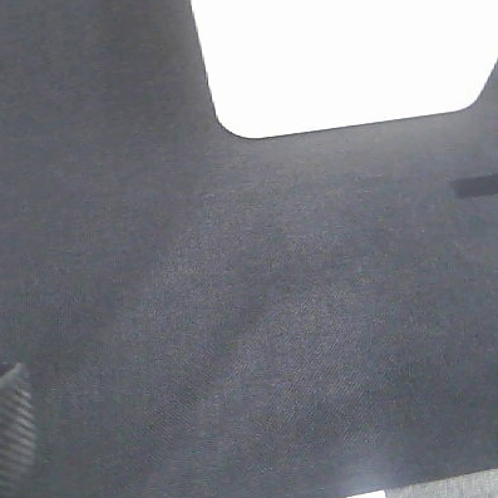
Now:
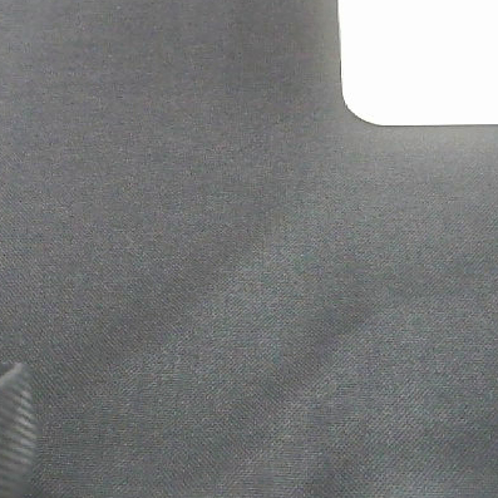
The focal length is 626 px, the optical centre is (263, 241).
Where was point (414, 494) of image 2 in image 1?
[315, 461]
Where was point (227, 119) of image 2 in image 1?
[111, 149]
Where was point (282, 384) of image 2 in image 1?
[193, 388]
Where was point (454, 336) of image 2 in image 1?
[335, 320]
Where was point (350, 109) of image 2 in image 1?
[224, 126]
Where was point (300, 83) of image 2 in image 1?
[175, 105]
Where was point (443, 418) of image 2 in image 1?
[332, 392]
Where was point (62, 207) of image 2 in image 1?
out of view
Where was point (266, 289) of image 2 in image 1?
[168, 304]
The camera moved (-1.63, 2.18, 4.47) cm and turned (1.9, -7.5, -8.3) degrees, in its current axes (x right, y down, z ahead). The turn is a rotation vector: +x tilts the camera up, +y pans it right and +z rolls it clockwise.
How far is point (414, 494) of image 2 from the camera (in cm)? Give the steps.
Same point in image 1: (315, 461)
Lens distortion: small
Corrected for the turn = (315, 461) rotated by (-1.9, 7.5, 8.3) degrees = (365, 500)
Disparity in x = 365 − 414 = -49 px
Pixels from centre = 365 − 263 = 102 px
Depth = (focal length × move right − pixels from centre × move ahead) / disparity = (626 × (-1.63) − 102 × 4.47) / (-49) = (-1020.38 − 455.94) / (-49) = -1476.32 / (-49) = 30.1 cm
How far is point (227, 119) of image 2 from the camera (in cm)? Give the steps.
Same point in image 1: (111, 149)
Lens distortion: small
Corrected for the turn = (111, 149) rotated by (-1.9, 7.5, 8.3) degrees = (209, 157)
Disparity in y = 157 − 119 = 38 px
Pixels from centre = 157 − 241 = -84 px
Depth = (focal length × move down − pixels from centre × move ahead) / disparity = (626 × 2.18 − (-84) × 4.47) / 38 = (1364.68 − (-375.48)) / 38 = 1740.16 / 38 = 45.8 cm
